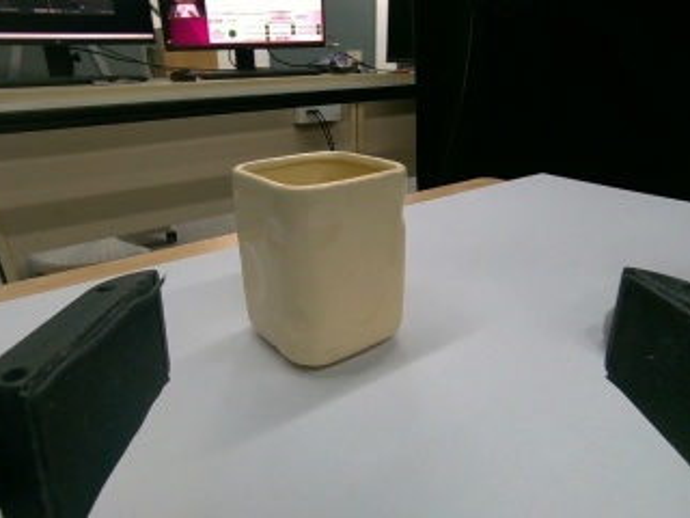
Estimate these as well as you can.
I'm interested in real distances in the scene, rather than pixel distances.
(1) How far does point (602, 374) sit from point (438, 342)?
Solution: That's roughly 9.3 cm.
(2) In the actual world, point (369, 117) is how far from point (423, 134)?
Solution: They're about 25.0 cm apart.
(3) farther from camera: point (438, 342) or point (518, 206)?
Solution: Point (518, 206) sits farther back.
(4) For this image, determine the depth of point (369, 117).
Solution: It's roughly 173.4 cm from the lens.
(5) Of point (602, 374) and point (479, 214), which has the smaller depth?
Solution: Point (602, 374), I think.
